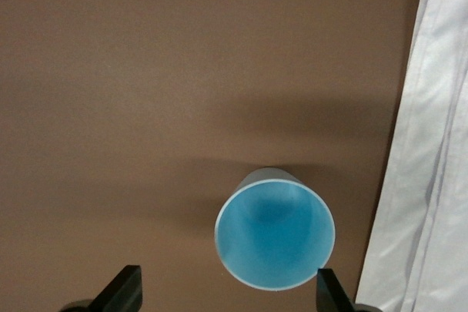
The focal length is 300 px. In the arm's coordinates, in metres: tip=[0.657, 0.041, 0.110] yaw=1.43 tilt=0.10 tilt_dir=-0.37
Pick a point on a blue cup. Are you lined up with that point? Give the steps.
Blue cup: at (275, 230)
Going straight down, the gripper lands at: (237, 233)
Error right in the picture ≈ 0.032 m
Error up in the picture ≈ -0.013 m
Picture right, in the arm's axes = (cos(yaw), sin(yaw)) = (cos(1.43), sin(1.43)) = (0.140, 0.990)
Picture up, in the arm's axes = (-sin(yaw), cos(yaw)) = (-0.990, 0.140)
Move = error right × picture right + error up × picture up = 0.032 × (0.140, 0.990) + (-0.013) × (-0.990, 0.140) = (0.017, 0.030) m
Target = tip + move = (0.657, 0.041) + (0.017, 0.030) = (0.674, 0.071) m
Length of the move = √(0.017² + 0.030²) = 0.034 m
Lined up (within 0.02 m)? 0.034 ≥ 0.02, so no
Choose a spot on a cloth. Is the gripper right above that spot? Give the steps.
Cloth: at (428, 269)
Going straight down, the gripper lands at: (237, 233)
Error right in the picture ≈ 0.177 m
Error up in the picture ≈ -0.057 m
Picture right, in the arm's axes = (cos(yaw), sin(yaw)) = (cos(1.43), sin(1.43)) = (0.140, 0.990)
Picture up, in the arm's axes = (-sin(yaw), cos(yaw)) = (-0.990, 0.140)
Move = error right × picture right + error up × picture up = 0.177 × (0.140, 0.990) + (-0.057) × (-0.990, 0.140) = (0.081, 0.167) m
Target = tip + move = (0.657, 0.041) + (0.081, 0.167) = (0.738, 0.208) m
Length of the move = √(0.081² + 0.167²) = 0.186 m
Lined up (within 0.02 m)? 0.186 ≥ 0.02, so no
